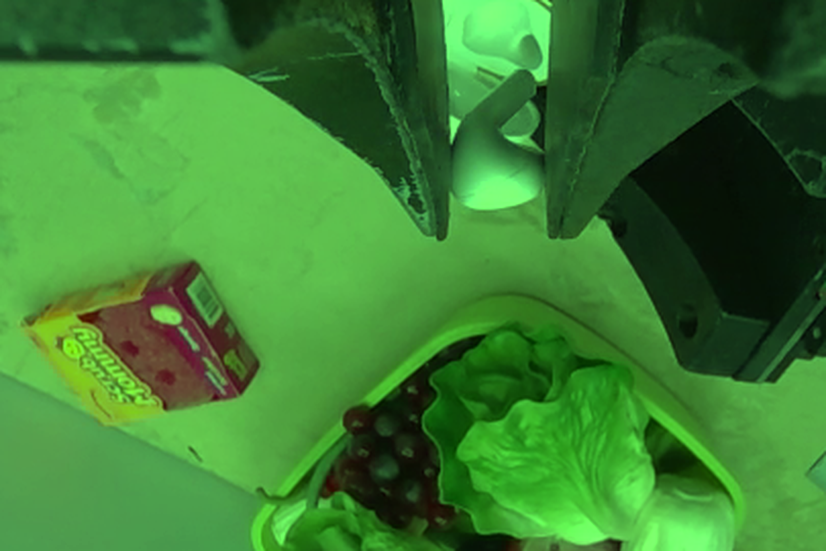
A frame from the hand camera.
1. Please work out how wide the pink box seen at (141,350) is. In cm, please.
14.9cm
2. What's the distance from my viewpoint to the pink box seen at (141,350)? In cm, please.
60.8cm
